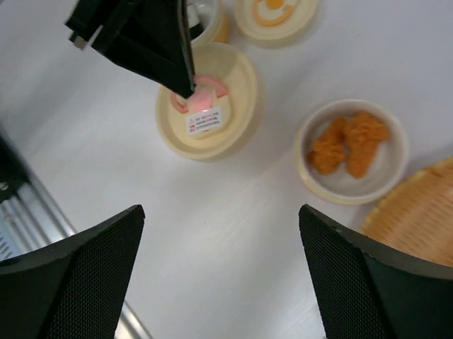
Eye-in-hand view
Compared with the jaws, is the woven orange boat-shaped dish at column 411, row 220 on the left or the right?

Right, I think.

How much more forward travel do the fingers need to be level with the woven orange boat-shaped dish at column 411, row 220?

That'd be 0.075 m.

